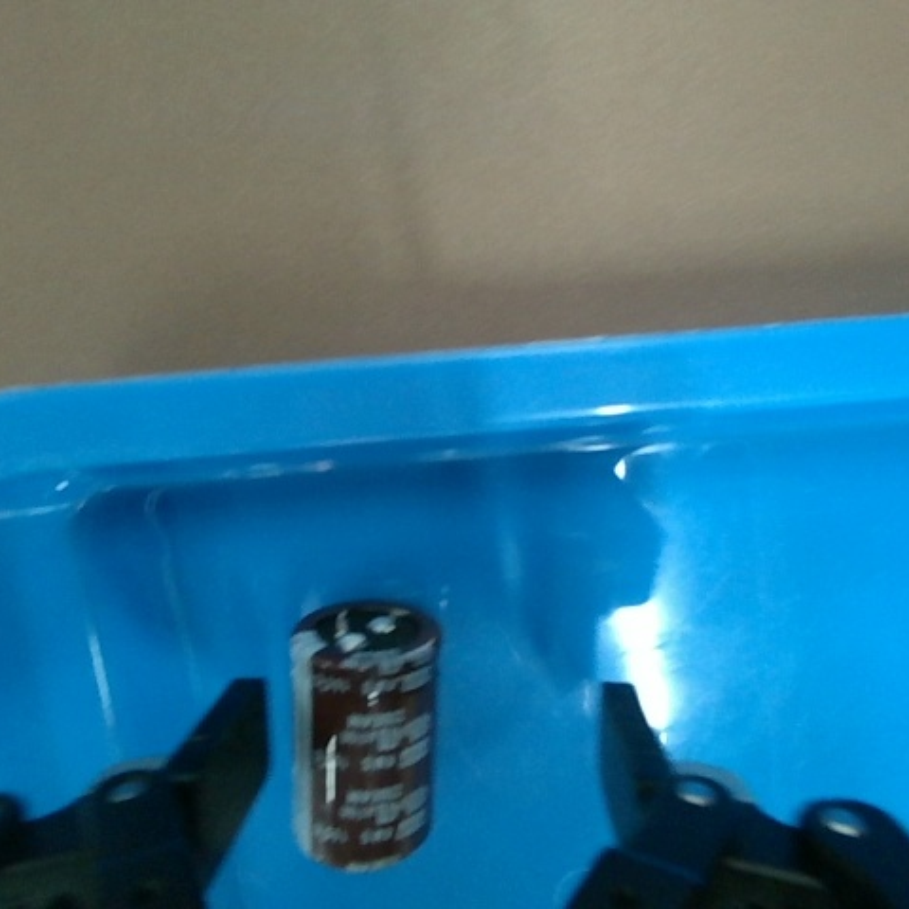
do i go right to grab the capacitor at (364,658)? Answer: no
I want to point straight at the capacitor at (364,658). In my camera view, up or down? Answer: up
